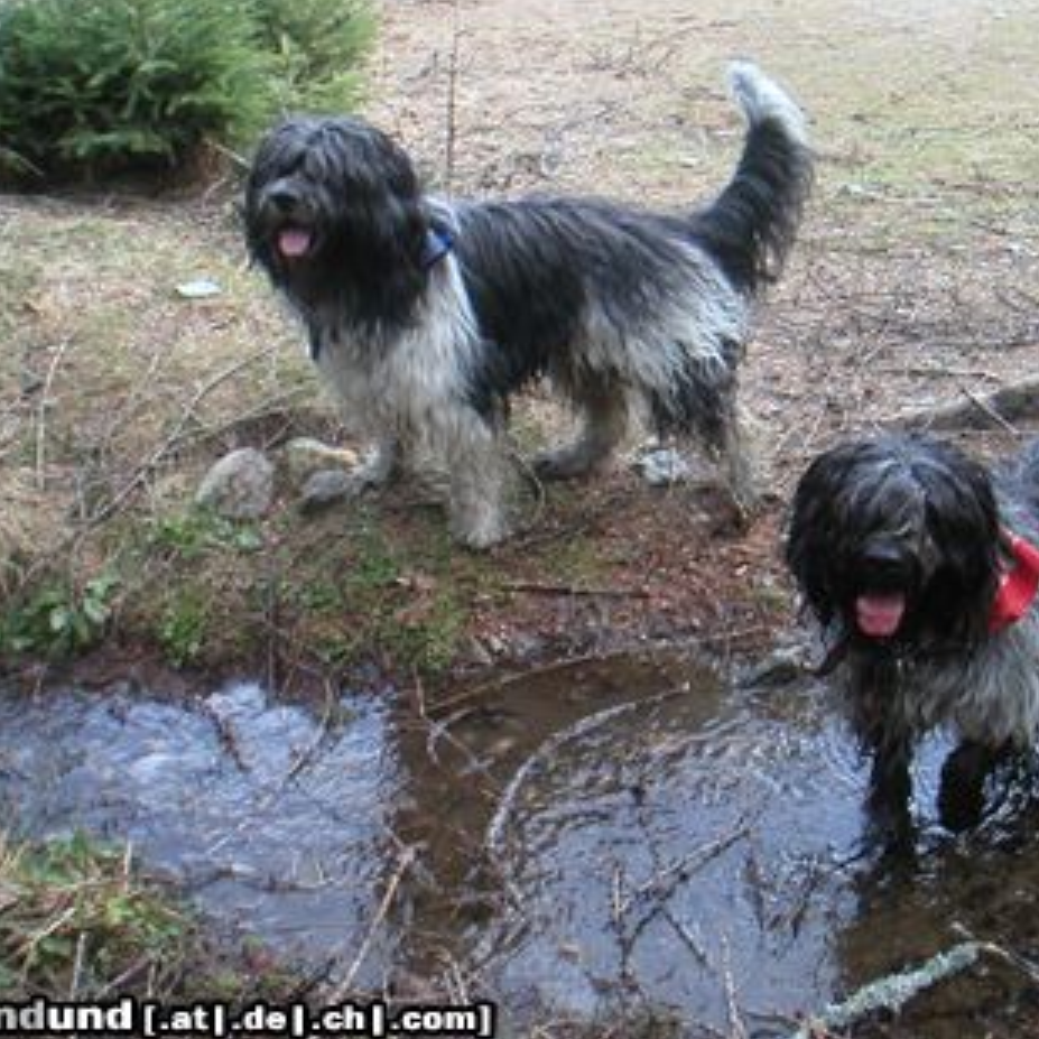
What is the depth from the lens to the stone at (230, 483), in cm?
559.8
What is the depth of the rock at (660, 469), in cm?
578.1
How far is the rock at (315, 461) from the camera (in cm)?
575.0
